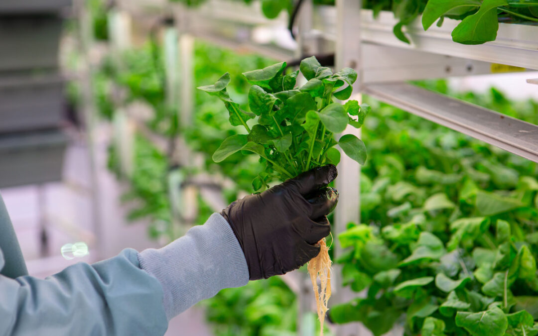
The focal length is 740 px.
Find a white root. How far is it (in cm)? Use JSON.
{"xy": [325, 278], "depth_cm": 79.6}
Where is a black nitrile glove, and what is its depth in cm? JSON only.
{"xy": [284, 222], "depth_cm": 74.4}
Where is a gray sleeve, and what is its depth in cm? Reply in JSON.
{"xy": [197, 265], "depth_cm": 74.6}
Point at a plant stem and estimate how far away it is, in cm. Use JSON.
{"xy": [284, 154], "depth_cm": 74.2}
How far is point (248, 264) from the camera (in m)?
0.770
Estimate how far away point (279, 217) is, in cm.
74.5
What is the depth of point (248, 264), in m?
0.770
